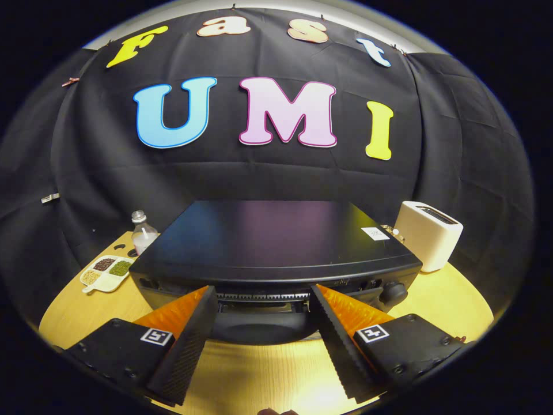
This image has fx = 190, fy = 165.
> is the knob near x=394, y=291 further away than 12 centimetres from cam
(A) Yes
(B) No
A
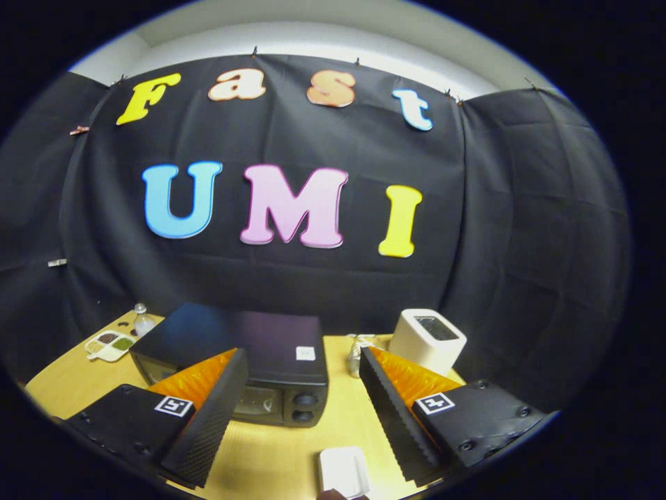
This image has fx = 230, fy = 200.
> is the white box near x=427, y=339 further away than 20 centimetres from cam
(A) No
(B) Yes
B
